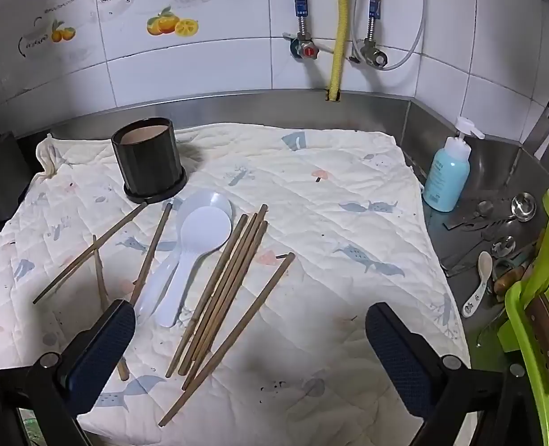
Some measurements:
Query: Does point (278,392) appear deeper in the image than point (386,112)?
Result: no
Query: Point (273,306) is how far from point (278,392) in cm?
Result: 9.4
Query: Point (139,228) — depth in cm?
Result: 36.6
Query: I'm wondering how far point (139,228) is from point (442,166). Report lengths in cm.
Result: 47.9
